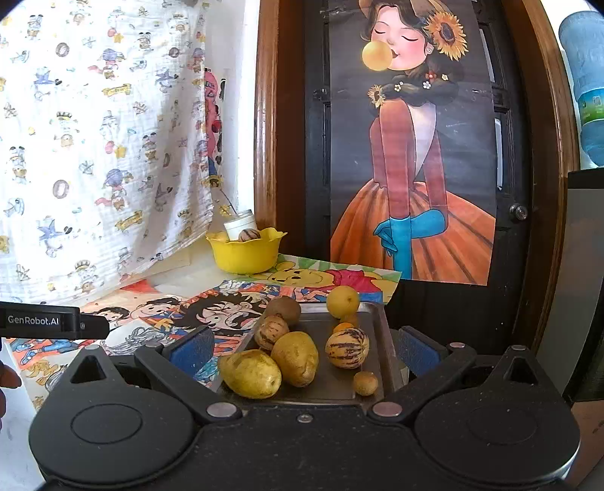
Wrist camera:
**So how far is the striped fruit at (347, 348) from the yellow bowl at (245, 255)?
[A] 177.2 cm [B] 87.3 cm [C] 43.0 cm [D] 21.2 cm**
[C]

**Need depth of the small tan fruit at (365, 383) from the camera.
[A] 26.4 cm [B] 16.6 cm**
[A]

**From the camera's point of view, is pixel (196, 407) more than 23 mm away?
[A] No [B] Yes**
[B]

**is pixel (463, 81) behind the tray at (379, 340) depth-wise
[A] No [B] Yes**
[B]

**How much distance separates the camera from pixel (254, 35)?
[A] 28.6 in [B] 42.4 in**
[A]

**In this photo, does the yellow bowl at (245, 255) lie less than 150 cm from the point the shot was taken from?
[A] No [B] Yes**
[B]

